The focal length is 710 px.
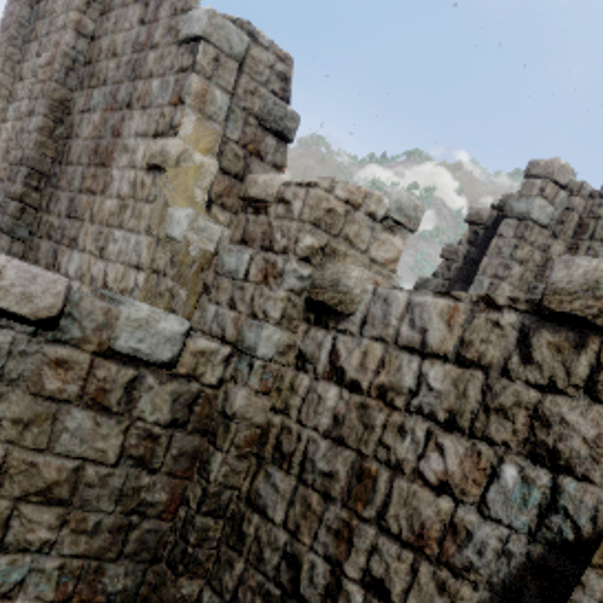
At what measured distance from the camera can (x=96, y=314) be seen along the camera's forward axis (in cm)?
620

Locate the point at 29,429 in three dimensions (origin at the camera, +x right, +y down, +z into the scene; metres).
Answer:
(-2.31, 1.11, 5.98)

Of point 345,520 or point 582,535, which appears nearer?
point 582,535

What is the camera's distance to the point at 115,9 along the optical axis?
1413 cm

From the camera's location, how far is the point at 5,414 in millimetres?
5845

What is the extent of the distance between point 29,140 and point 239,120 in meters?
5.31

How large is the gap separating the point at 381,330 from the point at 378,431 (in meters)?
0.91

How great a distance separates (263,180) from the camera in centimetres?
767

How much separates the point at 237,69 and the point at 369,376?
22.5 ft

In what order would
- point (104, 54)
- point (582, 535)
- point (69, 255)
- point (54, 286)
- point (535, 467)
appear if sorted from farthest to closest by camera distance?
point (104, 54) > point (69, 255) > point (54, 286) > point (535, 467) > point (582, 535)

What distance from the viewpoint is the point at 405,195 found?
751cm

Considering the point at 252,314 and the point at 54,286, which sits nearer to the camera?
the point at 54,286

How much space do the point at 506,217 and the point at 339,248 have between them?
10.2 m

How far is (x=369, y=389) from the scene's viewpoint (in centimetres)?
599

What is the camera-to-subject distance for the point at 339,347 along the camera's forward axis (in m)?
6.48

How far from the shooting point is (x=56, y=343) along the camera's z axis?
19.8 feet

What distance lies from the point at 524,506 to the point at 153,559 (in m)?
4.02

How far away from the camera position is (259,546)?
6.40 meters

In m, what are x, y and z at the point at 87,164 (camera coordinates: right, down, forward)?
(-3.69, -2.24, 13.08)

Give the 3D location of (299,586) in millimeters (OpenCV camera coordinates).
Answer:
(-21, 2481, 5819)

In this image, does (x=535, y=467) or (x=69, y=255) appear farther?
(x=69, y=255)

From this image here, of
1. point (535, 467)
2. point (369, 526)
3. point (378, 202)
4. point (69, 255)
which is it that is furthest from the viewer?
point (69, 255)

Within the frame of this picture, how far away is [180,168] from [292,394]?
484 centimetres
